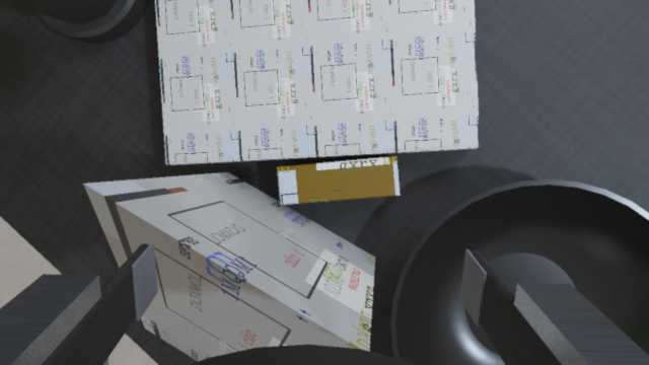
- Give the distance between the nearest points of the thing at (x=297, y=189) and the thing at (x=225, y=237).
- 4 mm
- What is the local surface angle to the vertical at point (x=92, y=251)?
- 90 deg
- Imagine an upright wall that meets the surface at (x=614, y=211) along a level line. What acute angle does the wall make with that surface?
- 28 deg
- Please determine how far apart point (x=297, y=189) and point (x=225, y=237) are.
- 106 mm
